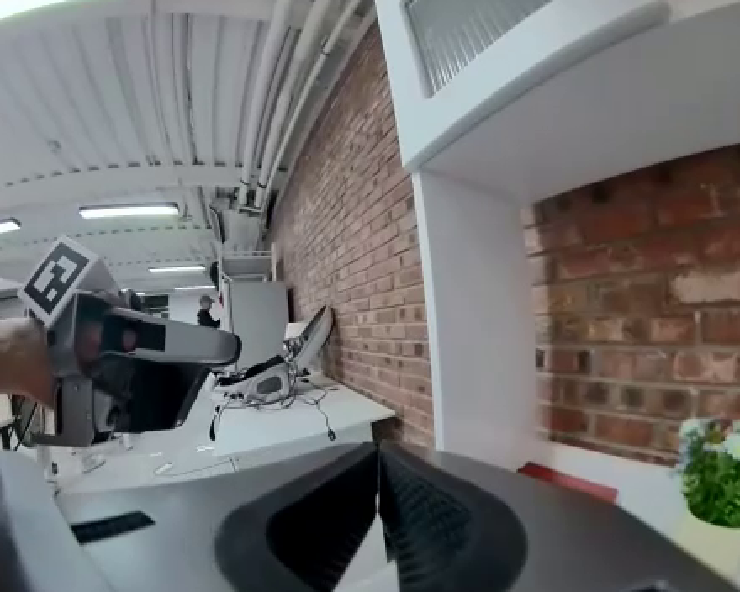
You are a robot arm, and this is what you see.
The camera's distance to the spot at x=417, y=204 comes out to 30 centimetres.
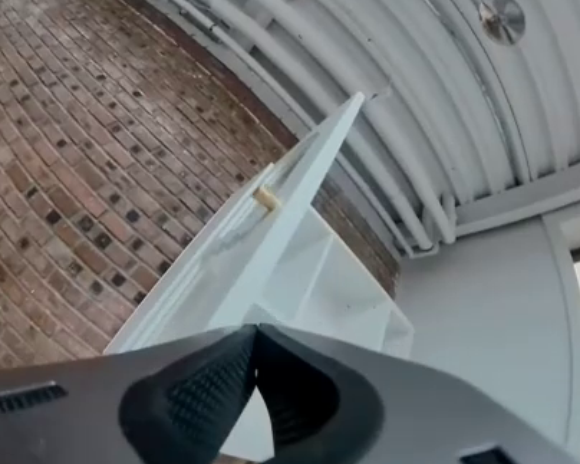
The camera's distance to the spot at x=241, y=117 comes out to 97 centimetres.
